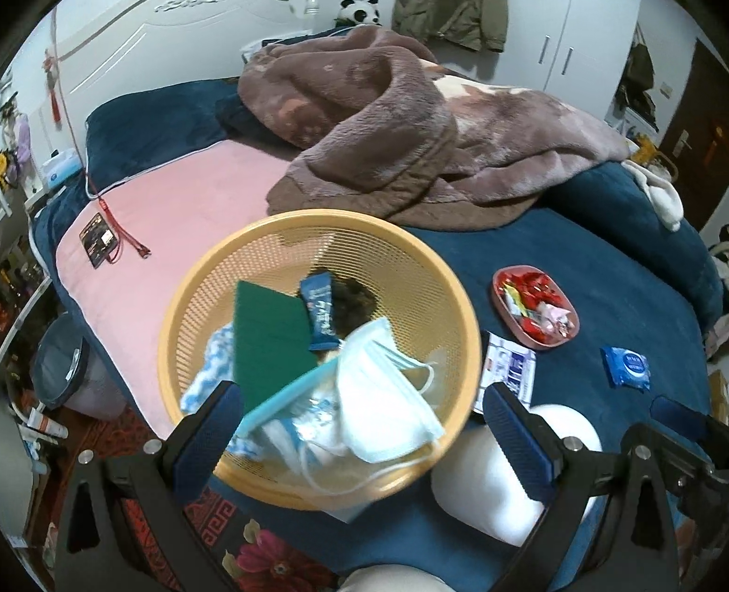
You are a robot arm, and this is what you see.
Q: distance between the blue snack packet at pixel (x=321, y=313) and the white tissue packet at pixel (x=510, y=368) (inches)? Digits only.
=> 8.7
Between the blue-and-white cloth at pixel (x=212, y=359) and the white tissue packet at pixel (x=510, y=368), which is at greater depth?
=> white tissue packet
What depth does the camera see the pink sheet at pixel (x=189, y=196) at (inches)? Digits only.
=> 18.5
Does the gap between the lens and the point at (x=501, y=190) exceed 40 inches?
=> no
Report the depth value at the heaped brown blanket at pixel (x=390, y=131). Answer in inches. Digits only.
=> 13.7
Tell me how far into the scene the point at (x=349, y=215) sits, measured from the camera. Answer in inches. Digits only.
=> 11.7
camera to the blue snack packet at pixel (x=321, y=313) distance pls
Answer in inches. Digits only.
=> 11.0
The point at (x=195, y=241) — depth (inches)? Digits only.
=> 15.9
